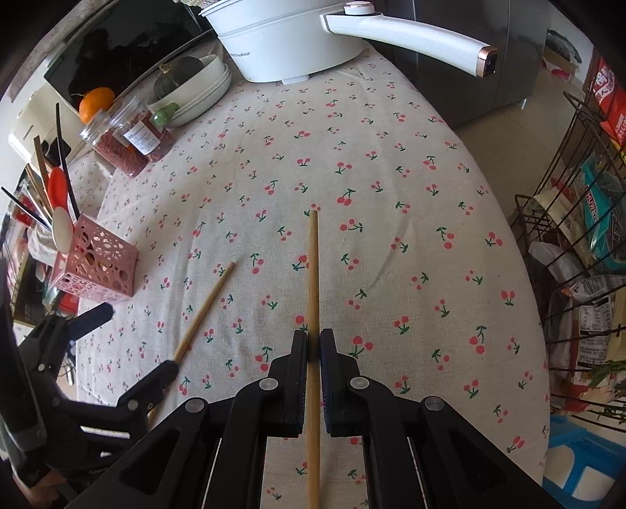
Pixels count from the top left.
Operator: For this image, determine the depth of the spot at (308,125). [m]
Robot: 0.235 metres
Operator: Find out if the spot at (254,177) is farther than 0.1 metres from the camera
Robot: yes
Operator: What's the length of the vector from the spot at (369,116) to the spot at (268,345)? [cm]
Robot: 24.8 centimetres
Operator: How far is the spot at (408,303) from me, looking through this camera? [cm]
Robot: 15.2 centimetres
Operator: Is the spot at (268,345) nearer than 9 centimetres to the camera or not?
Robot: no
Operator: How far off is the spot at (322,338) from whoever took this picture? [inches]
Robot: 4.4 inches
